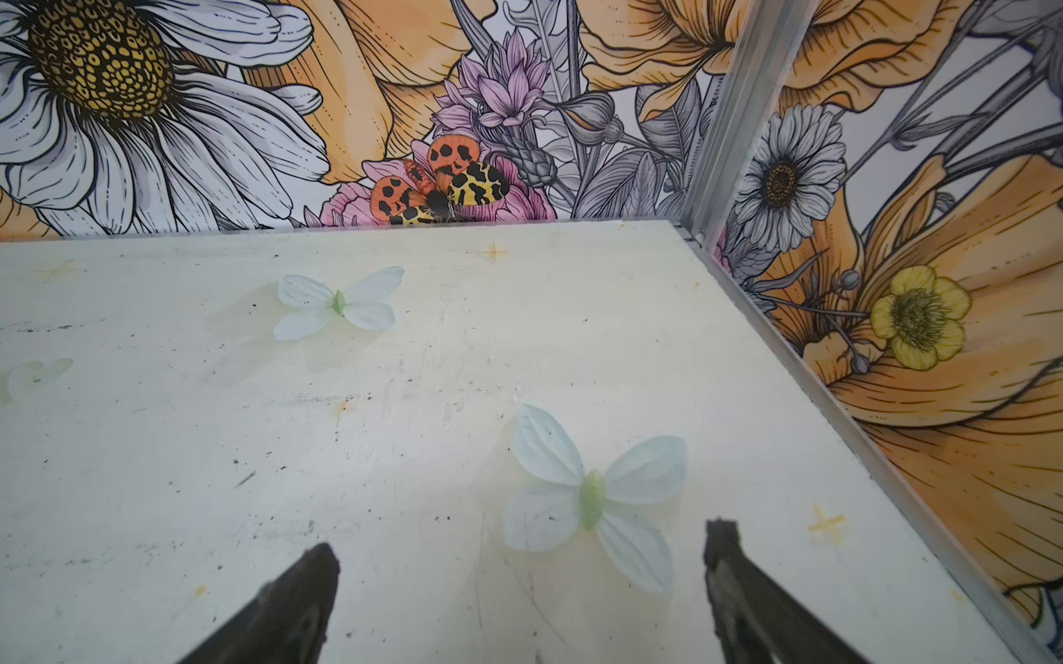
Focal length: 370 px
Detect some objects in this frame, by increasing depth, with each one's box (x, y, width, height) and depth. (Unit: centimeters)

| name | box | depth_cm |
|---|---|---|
| yellow artificial flower | [870, 266, 102, 105] | 24.9 |
| yellow artificial flower | [577, 0, 396, 120] | 28.4 |
| yellow artificial flower | [244, 0, 227, 183] | 33.1 |

